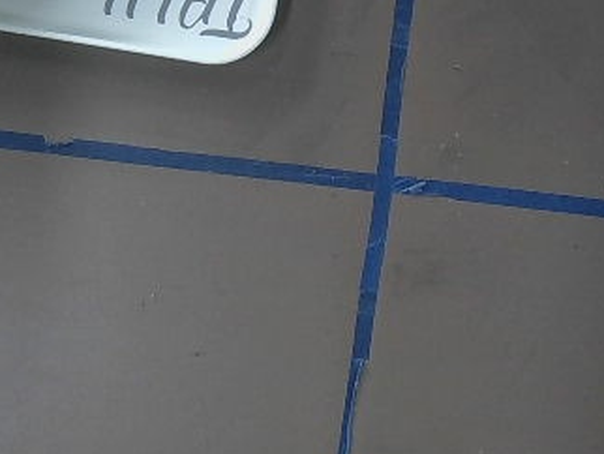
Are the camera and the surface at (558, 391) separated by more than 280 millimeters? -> yes
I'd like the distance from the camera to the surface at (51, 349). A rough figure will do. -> 492 millimeters
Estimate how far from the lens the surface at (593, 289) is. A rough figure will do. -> 492 millimeters
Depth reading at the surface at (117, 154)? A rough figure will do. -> 480 millimeters
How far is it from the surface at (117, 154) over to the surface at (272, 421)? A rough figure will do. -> 174 millimeters
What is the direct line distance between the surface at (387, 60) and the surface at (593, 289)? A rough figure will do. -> 174 millimeters
